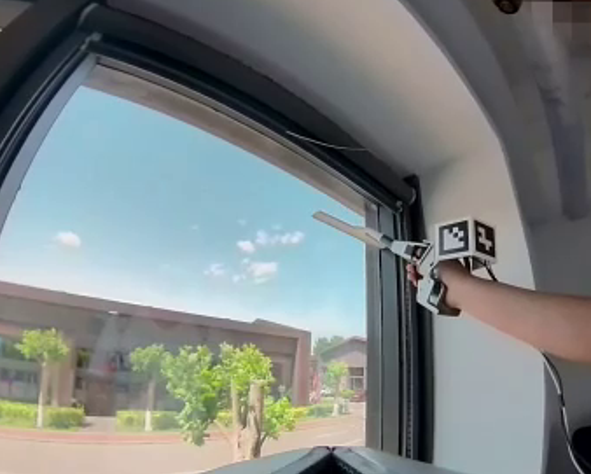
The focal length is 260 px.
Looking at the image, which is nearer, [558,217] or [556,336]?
[556,336]

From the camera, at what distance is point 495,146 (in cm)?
61.5

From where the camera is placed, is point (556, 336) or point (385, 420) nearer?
point (556, 336)

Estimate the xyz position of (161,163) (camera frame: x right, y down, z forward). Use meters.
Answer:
(-0.235, -0.138, 0.469)

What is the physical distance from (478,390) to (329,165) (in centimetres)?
60.5

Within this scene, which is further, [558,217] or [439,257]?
[558,217]

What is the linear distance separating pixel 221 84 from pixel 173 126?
4.53 inches

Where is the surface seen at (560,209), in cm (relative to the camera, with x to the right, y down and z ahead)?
(139.7, -26.1, 107.4)

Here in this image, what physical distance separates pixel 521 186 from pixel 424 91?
0.907m

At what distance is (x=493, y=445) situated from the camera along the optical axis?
0.340m

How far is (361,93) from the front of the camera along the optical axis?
598 millimetres

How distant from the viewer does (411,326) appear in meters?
0.583

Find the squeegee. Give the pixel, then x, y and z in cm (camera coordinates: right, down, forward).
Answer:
[355,231], at (13.9, -1.5, 61.6)

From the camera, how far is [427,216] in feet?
2.379

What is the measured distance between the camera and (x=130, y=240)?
1.330 feet

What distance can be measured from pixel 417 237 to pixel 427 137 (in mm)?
272

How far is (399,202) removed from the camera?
28.97 inches

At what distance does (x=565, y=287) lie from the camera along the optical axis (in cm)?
98.5
